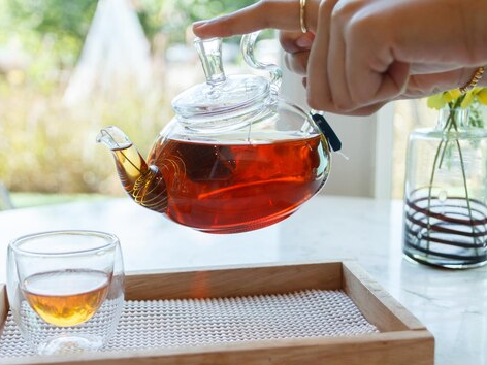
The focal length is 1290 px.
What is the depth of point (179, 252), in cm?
106.3
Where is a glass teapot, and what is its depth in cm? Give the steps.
Pixel: (229, 152)
Endpoints: (120, 176), (330, 129)
Size in pixels = √((330 - 120)² + (176 - 129)²) = 215 px
Real size ≈ 13.3 cm
Depth = focal length × real size / size in pixels = 1290 × 13.3 / 215 = 79.8 cm
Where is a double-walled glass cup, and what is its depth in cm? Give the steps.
Pixel: (66, 289)
Endpoints: (64, 231), (68, 352)
Size in pixels = √((68 - 64)² + (352 - 231)²) = 121 px
Real size ≈ 7.3 cm
Depth = focal length × real size / size in pixels = 1290 × 7.3 / 121 = 77.8 cm
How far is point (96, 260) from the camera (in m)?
0.78
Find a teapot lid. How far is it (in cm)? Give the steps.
Pixel: (224, 93)
Endpoints: (171, 104), (280, 79)
Size in pixels = √((280 - 171)² + (104 - 79)²) = 112 px
Real size ≈ 6.8 cm
Depth = focal length × real size / size in pixels = 1290 × 6.8 / 112 = 78.3 cm
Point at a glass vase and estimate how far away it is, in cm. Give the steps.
Pixel: (450, 192)
Endpoints: (446, 266), (454, 109)
Size in pixels = √((454 - 446)² + (266 - 109)²) = 157 px
Real size ≈ 12.0 cm
Depth = focal length × real size / size in pixels = 1290 × 12.0 / 157 = 98.6 cm
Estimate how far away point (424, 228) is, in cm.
99.6
